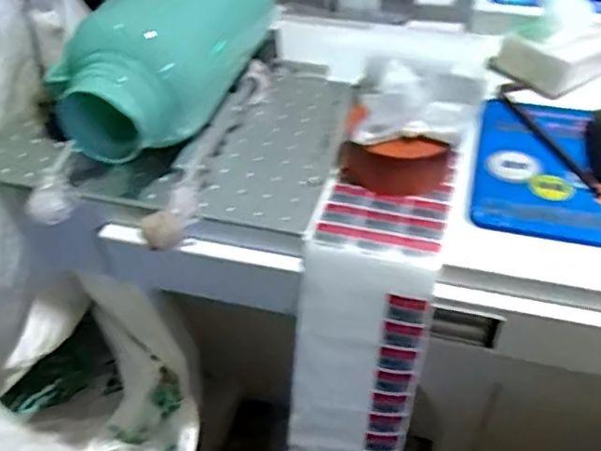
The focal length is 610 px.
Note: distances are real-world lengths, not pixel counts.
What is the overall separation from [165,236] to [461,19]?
0.50m

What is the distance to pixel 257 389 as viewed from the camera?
110.0cm

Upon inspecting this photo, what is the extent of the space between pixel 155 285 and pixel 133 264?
30 mm

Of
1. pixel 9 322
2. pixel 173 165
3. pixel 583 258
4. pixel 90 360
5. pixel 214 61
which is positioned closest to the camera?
pixel 583 258

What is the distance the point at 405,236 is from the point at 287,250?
0.10 m

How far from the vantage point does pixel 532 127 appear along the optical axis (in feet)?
2.04

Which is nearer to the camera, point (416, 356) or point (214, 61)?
point (416, 356)

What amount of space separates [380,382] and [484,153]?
245 mm

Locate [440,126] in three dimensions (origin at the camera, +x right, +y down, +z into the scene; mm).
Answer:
(125, -89, 539)

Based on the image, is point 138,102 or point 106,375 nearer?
point 138,102

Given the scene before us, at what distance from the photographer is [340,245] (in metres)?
0.52

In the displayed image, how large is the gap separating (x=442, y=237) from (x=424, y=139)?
0.303 ft

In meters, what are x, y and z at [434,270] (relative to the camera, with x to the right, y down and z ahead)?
(0.111, 0.037, 0.498)

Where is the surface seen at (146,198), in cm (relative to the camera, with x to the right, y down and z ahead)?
(-14.0, -2.5, 55.7)

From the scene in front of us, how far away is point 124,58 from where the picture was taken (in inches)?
20.18

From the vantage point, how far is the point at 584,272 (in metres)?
0.47

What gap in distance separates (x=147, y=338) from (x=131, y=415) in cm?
12.5

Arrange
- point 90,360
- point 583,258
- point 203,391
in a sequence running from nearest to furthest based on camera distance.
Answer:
1. point 583,258
2. point 203,391
3. point 90,360

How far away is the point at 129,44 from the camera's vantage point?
52.2cm

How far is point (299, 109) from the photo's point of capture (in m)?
0.66

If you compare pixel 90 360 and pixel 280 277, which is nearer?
pixel 280 277

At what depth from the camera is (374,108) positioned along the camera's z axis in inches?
20.52

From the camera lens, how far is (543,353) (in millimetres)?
528
